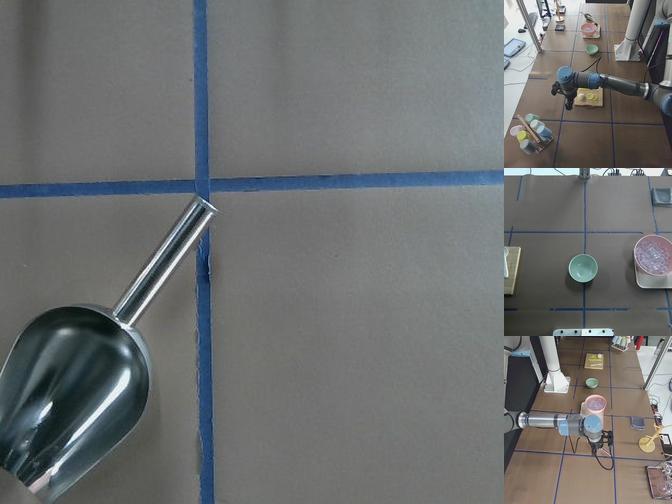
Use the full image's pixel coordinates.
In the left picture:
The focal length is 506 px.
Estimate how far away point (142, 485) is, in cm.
36.5
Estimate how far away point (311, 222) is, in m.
0.37
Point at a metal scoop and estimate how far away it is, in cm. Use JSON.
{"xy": [65, 405], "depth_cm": 33.8}
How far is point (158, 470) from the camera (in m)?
0.36
